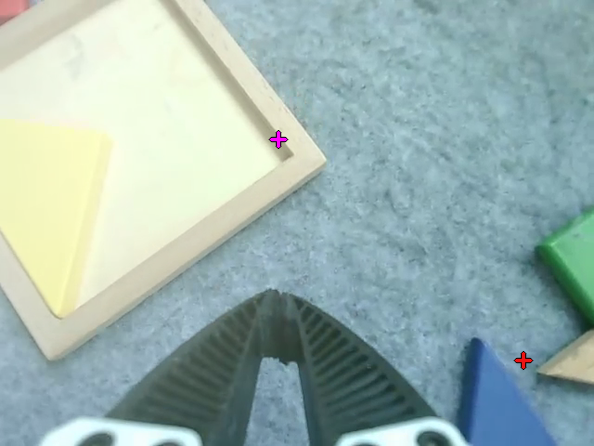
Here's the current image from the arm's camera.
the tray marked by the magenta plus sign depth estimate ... 6.5 in
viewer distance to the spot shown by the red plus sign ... 6.2 in
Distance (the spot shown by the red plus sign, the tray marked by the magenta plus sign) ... 4.9 in
